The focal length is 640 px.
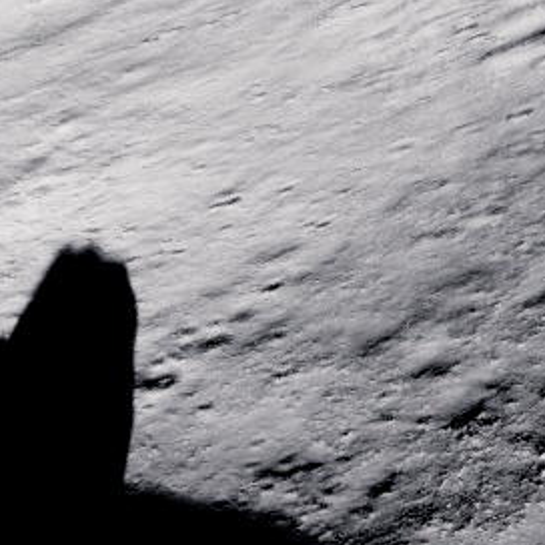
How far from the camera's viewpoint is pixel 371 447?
28.0 feet

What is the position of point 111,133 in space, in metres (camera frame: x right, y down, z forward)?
(-5.77, -4.93, 22.46)

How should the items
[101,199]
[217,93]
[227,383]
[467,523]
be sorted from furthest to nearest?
[217,93] → [101,199] → [227,383] → [467,523]

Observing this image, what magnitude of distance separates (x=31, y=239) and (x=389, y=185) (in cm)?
1062

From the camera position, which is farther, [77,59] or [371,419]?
[77,59]

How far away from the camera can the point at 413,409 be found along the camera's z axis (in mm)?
8823

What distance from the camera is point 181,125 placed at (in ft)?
69.4

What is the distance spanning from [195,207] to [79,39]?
73.8 feet

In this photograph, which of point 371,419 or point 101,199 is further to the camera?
point 101,199

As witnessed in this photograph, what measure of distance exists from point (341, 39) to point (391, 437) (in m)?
15.9

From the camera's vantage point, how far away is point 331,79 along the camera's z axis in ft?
63.7

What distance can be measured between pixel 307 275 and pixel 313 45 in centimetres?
1181

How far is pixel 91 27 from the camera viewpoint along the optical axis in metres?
36.2

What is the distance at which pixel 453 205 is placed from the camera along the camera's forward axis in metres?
12.5

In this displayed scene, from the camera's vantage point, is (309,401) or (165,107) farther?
(165,107)

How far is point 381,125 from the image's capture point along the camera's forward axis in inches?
637

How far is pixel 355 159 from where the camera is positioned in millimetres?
15418

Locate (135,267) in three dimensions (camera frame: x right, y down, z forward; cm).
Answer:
(-339, -12, 1543)

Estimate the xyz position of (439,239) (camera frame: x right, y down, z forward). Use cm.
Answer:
(273, -52, 1181)

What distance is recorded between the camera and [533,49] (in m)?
15.9

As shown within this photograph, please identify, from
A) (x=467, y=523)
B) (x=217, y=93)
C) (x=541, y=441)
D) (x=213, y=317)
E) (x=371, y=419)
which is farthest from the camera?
(x=217, y=93)

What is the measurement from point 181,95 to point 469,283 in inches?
607

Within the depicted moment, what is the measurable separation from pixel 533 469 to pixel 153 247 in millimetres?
10651
